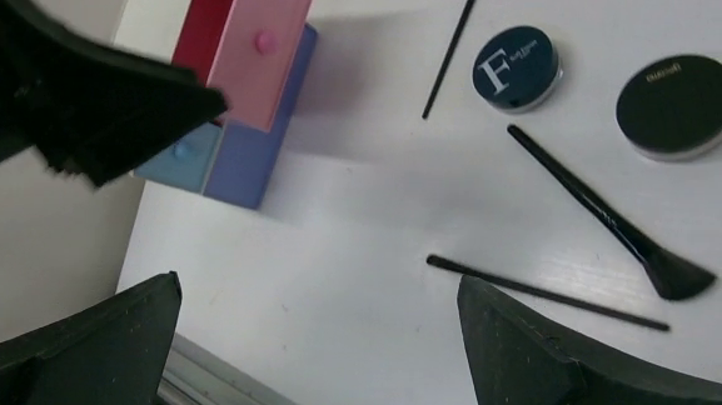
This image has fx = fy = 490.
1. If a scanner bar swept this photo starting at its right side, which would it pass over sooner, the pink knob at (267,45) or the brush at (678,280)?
the brush
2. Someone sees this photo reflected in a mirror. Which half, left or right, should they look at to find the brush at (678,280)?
left
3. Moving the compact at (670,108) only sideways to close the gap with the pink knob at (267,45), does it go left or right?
left
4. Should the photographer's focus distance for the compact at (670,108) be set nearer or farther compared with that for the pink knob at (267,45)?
nearer
